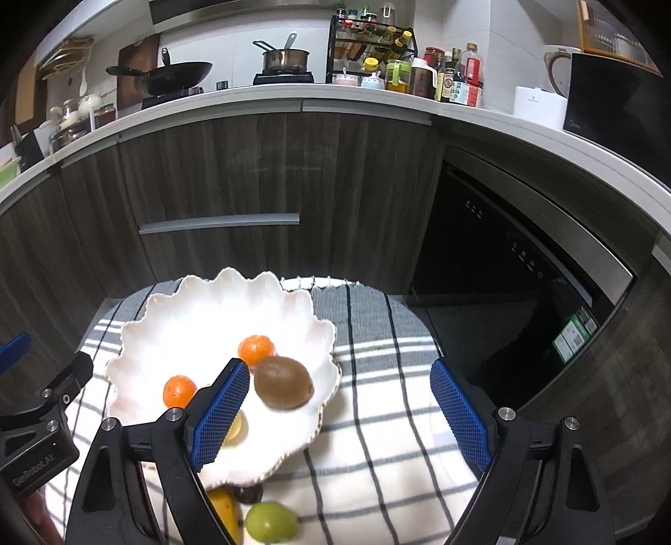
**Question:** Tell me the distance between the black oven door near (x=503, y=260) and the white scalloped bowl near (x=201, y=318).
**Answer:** 53.7 centimeters

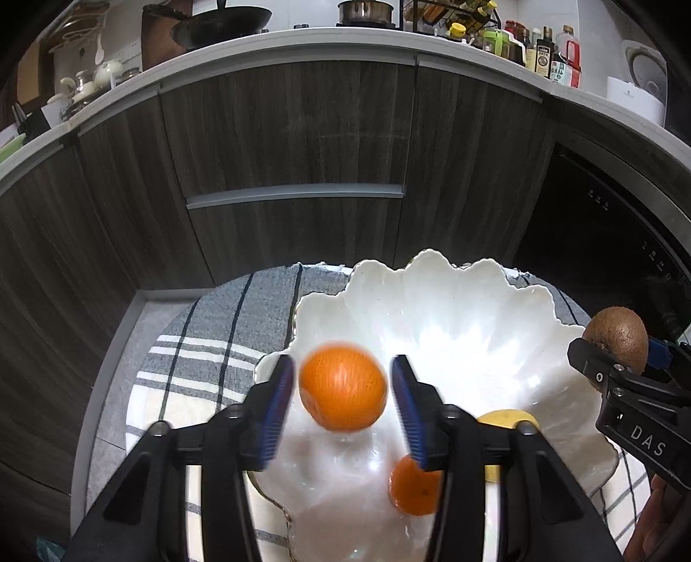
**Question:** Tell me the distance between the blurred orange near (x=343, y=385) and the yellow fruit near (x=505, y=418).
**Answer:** 12.5 centimeters

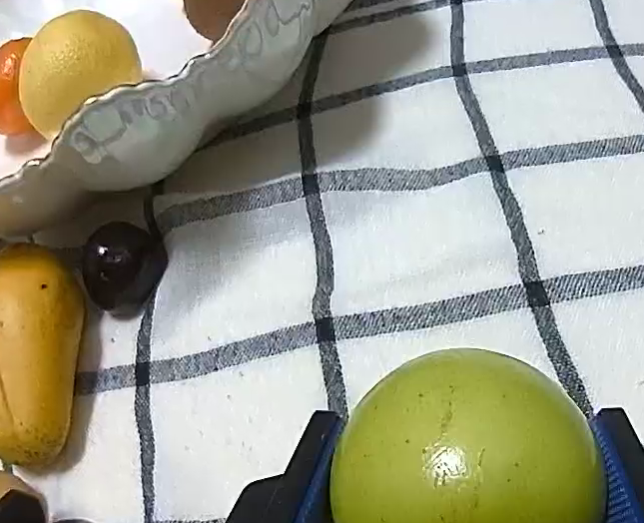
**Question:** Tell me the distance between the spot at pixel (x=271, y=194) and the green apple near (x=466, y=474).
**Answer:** 14.2 centimeters

